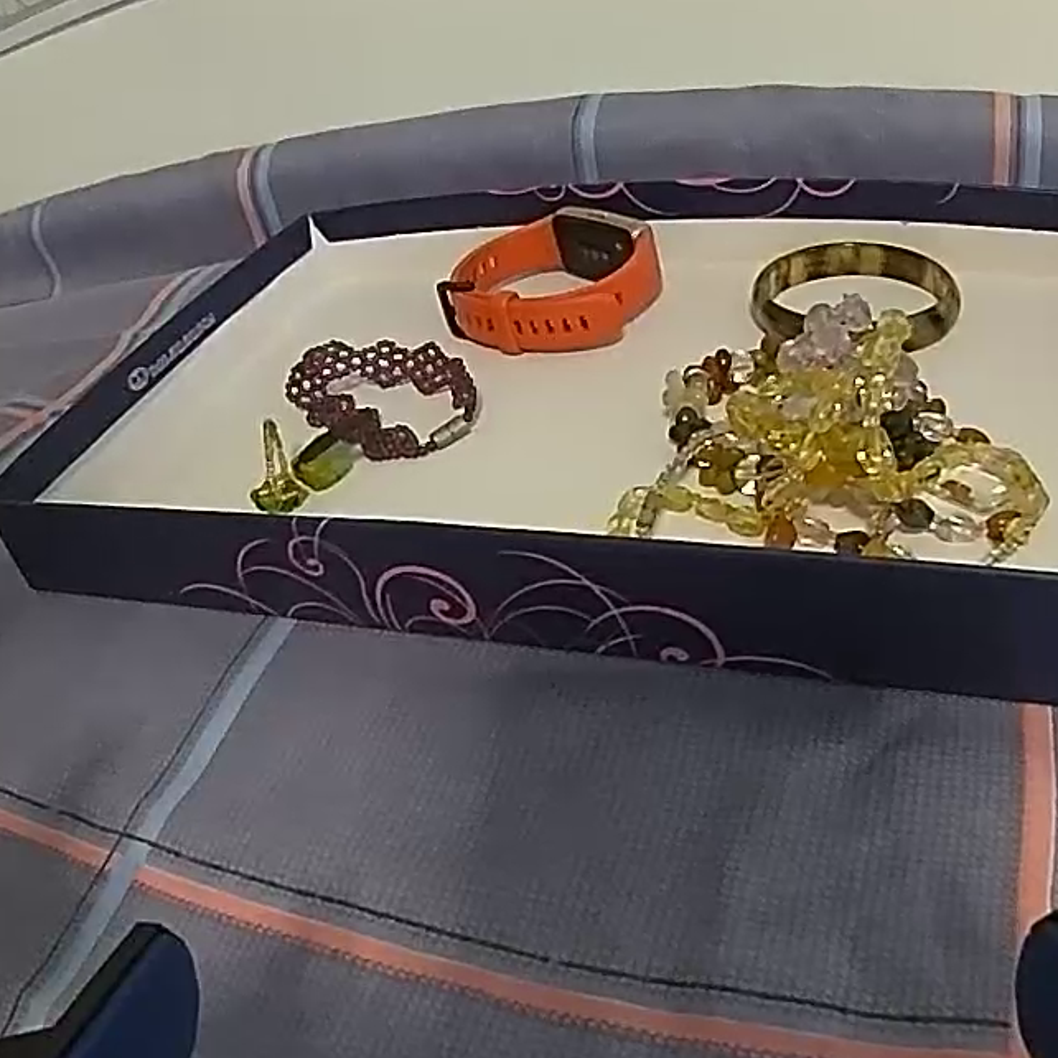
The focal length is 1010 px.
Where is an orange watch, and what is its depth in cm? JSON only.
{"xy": [600, 249], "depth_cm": 31.1}
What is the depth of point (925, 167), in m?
0.332
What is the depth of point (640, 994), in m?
0.147
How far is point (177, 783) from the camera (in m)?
0.194
